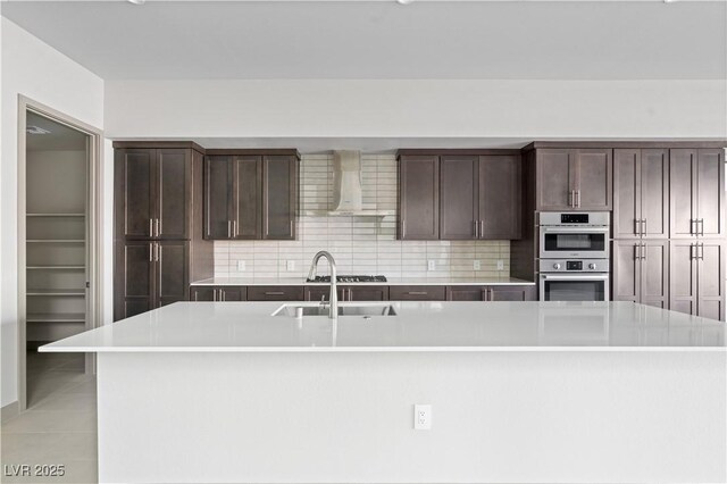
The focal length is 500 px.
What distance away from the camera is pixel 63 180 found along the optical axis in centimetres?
578

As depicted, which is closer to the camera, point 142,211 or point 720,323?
point 720,323

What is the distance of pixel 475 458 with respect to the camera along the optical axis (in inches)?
89.7

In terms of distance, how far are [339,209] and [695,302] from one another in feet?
11.1

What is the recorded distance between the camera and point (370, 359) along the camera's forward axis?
2285 mm

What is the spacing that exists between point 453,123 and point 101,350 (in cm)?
339

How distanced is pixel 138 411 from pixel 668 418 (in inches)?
94.5

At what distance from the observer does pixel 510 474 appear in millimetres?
2279

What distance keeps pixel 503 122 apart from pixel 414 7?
1.68 metres

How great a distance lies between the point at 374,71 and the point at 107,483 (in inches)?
133

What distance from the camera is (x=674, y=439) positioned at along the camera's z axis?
2277 millimetres

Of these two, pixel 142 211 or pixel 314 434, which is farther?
pixel 142 211

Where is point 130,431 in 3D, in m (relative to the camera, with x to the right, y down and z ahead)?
(-1.05, 0.85, 2.27)

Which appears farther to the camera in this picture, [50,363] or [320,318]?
[50,363]

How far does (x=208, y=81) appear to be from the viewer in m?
4.40

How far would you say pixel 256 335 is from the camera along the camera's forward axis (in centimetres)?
213

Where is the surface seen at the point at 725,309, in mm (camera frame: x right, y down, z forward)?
(3275, 612, 4547)

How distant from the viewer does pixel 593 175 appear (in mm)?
4504

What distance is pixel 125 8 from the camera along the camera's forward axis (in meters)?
3.05

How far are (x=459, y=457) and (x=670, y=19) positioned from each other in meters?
2.98

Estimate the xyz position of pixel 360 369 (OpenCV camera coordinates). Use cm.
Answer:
(-1, 58, 229)
